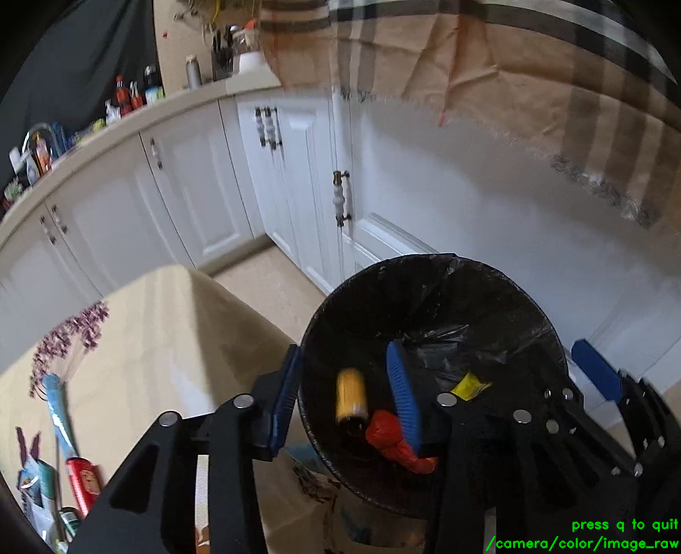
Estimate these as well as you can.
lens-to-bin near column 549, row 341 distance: 21 cm
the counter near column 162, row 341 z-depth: 15 cm
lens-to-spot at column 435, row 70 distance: 16 cm
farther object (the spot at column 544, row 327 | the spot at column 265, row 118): the spot at column 265, row 118
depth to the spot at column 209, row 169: 80 cm
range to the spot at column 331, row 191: 51 cm
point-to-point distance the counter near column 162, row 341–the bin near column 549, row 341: 36 cm
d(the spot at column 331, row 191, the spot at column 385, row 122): 22 cm
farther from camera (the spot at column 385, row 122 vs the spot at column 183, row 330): the spot at column 385, row 122
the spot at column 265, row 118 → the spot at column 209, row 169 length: 41 cm
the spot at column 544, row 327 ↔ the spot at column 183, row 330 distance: 34 cm
